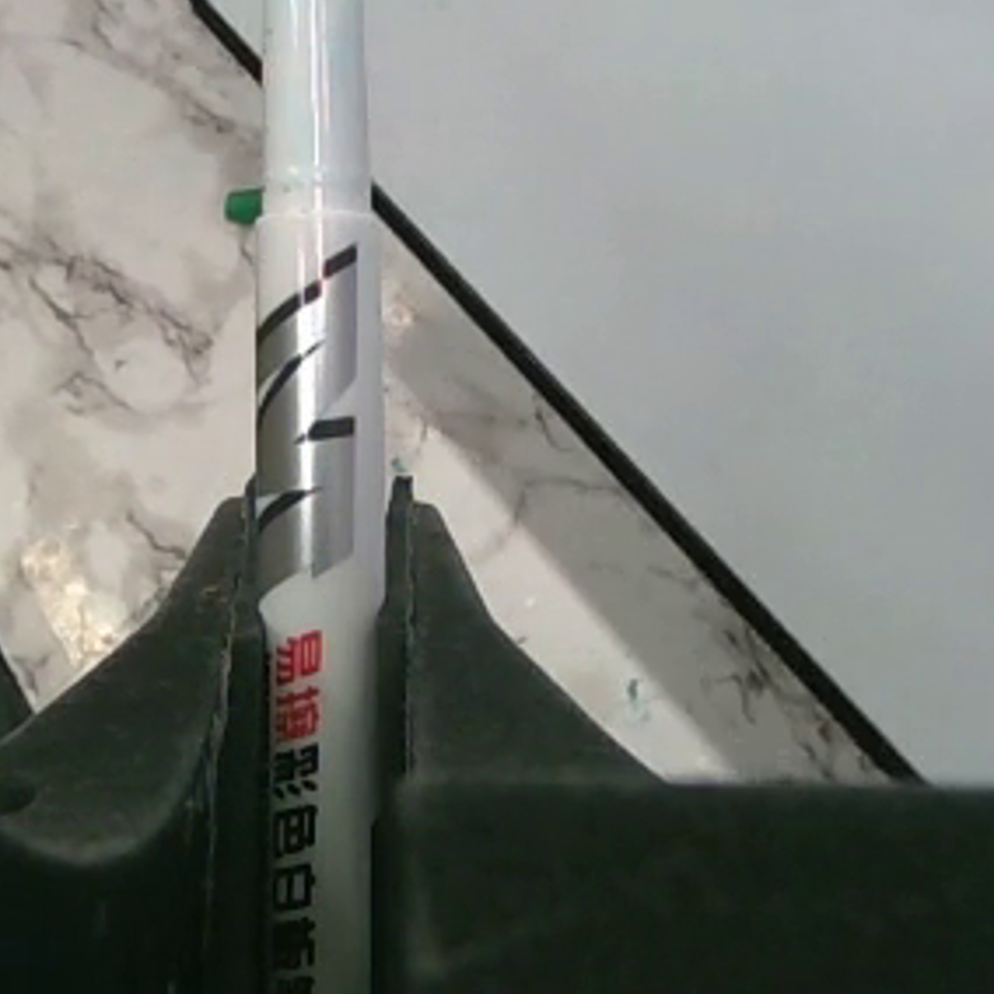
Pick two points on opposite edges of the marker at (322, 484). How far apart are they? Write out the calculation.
Physical size ≈ 1.0 cm
Edges: (257, 484), (386, 484)
Size in the image = 386 - 257 = 129 px
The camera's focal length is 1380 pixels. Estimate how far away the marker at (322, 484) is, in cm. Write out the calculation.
Distance from the camera = focal length × physical size / size in the image = 1380 × 1.0 / 129 = 10.7 cm
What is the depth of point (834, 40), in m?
0.280
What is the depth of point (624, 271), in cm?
31.4
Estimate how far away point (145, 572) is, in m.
0.462
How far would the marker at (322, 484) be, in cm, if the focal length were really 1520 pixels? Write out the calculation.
Distance from the camera = focal length × physical size / size in the image = 1520 × 1.0 / 129 = 11.8 cm
